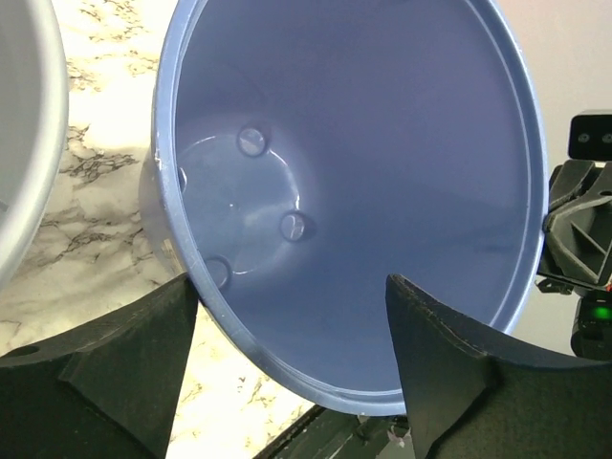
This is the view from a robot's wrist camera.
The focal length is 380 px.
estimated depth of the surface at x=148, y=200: 41 cm
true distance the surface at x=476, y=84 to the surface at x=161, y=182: 22 cm
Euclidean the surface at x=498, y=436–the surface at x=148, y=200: 41 cm
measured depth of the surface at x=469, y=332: 9 cm
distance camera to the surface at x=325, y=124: 28 cm
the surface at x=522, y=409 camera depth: 6 cm
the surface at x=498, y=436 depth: 7 cm
